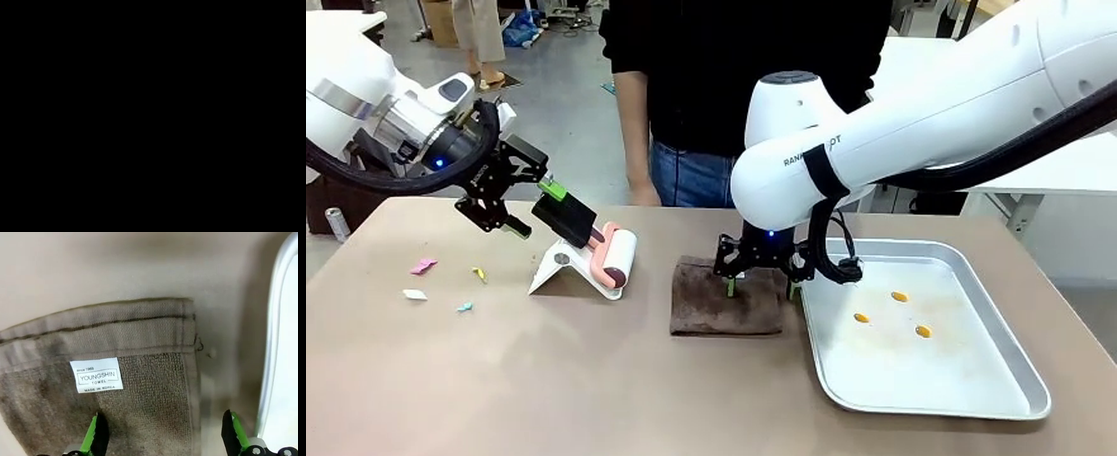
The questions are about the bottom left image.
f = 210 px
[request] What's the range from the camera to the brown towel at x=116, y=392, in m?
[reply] 0.134 meters.
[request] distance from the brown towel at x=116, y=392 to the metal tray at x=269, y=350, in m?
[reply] 0.095 meters.
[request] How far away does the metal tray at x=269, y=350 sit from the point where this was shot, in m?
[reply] 0.102 meters.
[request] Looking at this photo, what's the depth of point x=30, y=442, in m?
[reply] 0.156 meters.
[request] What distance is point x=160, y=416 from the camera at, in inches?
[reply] 5.5 inches.
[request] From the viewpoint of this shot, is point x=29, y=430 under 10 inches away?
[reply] Yes.
